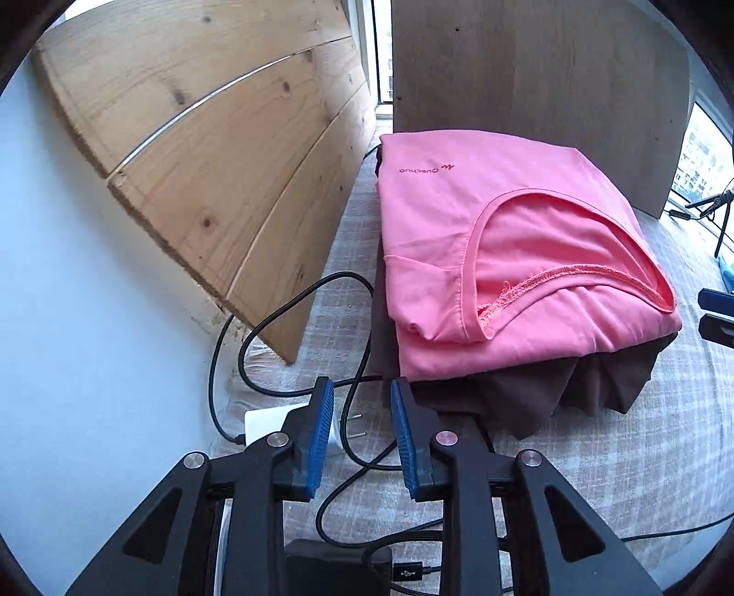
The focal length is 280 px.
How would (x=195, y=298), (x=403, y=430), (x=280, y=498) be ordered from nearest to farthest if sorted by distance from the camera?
(x=280, y=498) → (x=403, y=430) → (x=195, y=298)

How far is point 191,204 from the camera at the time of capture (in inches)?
4.38

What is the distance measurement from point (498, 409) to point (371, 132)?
1.465 ft

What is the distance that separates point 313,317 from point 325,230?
8.8cm

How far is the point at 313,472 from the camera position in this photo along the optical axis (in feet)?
0.23

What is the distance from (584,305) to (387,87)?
1.732 ft

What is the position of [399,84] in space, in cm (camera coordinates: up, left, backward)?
(26.6, -4.3, -25.5)

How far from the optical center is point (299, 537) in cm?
14.1

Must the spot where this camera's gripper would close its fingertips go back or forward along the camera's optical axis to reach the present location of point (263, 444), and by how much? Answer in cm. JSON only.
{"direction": "back", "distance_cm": 5.8}

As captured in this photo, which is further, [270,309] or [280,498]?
[270,309]

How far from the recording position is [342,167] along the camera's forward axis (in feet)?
0.98

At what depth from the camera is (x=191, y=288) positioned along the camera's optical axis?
16.0cm

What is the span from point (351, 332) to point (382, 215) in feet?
0.31

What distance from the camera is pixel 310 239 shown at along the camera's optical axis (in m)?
0.23

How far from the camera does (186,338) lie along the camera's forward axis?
0.518 feet

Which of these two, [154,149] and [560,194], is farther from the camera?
[560,194]

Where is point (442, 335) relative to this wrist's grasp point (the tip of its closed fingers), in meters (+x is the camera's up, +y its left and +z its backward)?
(0.021, -0.040, -0.007)

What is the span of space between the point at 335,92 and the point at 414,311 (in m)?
0.28

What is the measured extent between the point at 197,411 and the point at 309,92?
0.28 metres

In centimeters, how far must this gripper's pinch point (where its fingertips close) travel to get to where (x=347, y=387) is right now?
6.9

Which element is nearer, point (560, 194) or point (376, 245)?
point (560, 194)

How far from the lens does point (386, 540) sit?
0.14m

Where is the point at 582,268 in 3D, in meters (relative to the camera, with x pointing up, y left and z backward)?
(0.026, -0.142, -0.141)

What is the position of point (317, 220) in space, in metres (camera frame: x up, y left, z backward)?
(0.080, 0.042, -0.243)

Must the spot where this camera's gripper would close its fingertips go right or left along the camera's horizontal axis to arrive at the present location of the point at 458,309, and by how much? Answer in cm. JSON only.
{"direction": "right", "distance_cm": 4.8}

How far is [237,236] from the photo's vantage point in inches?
5.79

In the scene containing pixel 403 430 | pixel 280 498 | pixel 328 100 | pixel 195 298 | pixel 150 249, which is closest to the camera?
pixel 280 498
